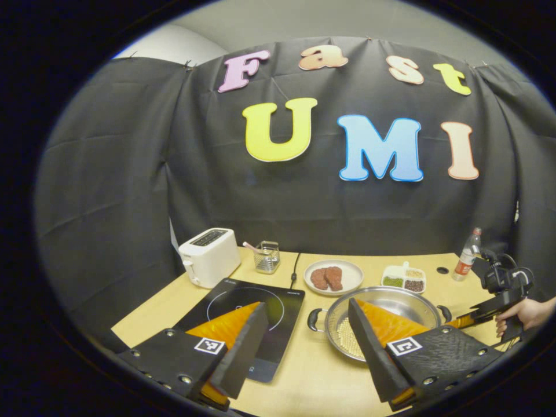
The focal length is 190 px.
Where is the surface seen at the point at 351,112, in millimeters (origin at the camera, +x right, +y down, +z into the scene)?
(297, -479, 653)

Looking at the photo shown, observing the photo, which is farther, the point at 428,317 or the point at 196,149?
the point at 196,149

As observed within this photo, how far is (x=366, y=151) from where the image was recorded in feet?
2.214

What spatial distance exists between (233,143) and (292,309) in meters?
0.823

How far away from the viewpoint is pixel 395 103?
576 mm

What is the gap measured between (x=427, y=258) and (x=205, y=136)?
4.299ft

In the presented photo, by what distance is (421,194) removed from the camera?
63.3 cm

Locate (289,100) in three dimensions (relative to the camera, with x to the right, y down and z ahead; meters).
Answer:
(0.028, -0.566, 0.722)

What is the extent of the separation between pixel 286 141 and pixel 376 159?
1.321ft

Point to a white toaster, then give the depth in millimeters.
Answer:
(209, 256), 587 millimeters

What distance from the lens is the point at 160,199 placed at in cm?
93.8

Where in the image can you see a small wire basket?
[267,257]

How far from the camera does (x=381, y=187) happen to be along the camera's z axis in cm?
68.8

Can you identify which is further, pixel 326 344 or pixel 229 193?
pixel 229 193

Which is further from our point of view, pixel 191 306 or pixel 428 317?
pixel 191 306

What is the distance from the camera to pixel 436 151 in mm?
562

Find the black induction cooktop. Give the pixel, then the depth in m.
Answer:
[279, 340], 0.317 m

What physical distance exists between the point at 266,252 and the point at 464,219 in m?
0.983

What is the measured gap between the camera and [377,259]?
69.2 cm

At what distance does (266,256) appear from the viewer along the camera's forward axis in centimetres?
70.2
